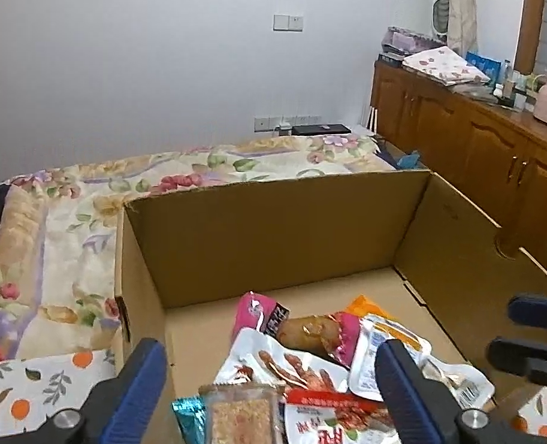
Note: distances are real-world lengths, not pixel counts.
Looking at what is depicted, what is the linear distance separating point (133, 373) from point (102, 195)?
106.1 centimetres

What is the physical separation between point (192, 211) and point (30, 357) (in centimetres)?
46.7

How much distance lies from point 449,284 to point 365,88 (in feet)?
6.824

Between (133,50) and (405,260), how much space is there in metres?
1.738

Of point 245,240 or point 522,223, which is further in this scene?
point 522,223

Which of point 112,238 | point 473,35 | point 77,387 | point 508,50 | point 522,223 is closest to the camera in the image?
point 77,387

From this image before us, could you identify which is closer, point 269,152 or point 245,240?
point 245,240

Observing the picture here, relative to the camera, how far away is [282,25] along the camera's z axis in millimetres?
1788

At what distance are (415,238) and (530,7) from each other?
1.831 metres

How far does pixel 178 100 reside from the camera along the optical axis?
1850mm

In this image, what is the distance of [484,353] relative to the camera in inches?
11.17

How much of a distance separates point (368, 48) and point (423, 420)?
2.290 metres

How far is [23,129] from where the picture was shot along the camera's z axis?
158.8 centimetres

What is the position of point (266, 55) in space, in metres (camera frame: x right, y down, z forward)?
(-0.039, -0.910, 1.867)

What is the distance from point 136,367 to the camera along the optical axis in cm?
9.3

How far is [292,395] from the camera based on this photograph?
9.61 inches

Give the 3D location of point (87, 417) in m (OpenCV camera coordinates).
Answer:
(-0.044, 0.045, 0.069)

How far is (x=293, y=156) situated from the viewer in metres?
1.293

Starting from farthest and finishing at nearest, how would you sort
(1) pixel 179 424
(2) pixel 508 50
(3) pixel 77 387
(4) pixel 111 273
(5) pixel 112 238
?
(2) pixel 508 50 > (5) pixel 112 238 > (4) pixel 111 273 > (3) pixel 77 387 > (1) pixel 179 424

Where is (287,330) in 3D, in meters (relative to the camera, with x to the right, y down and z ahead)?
(0.011, 0.089, 0.294)

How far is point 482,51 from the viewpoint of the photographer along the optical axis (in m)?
1.675

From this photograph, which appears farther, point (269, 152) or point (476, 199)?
point (476, 199)

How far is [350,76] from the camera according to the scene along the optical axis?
6.848ft
